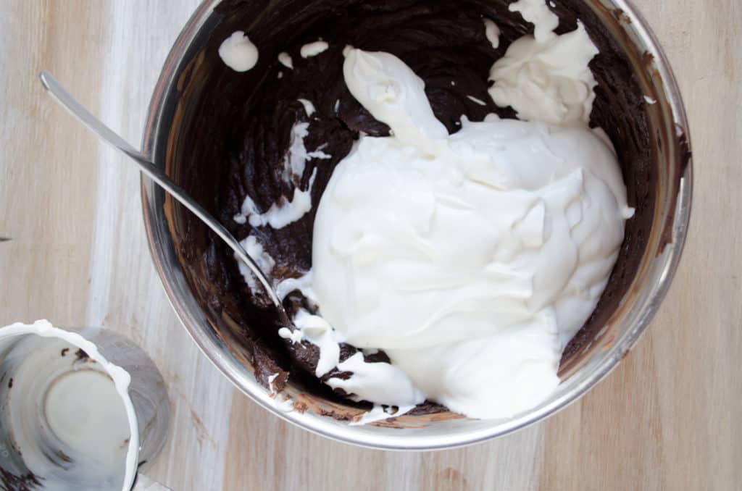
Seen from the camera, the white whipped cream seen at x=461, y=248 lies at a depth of 43.4 cm.
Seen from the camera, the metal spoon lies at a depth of 39.0 cm.
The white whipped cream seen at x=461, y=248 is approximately 13.7 cm in width.
